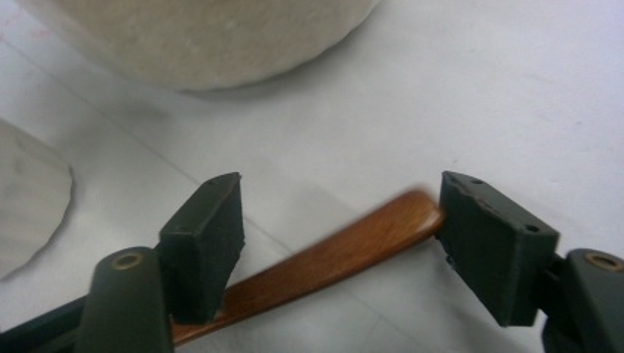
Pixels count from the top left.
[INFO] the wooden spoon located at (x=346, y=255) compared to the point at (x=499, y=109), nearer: wooden spoon located at (x=346, y=255)
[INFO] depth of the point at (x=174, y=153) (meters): 0.140
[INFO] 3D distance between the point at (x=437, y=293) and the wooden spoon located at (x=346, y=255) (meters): 0.031
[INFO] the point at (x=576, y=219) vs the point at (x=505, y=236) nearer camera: point at (x=505, y=236)
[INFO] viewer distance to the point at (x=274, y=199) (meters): 0.123
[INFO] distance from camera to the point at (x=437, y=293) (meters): 0.100
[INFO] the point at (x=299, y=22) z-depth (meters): 0.109
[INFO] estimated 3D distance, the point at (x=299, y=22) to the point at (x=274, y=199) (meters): 0.064
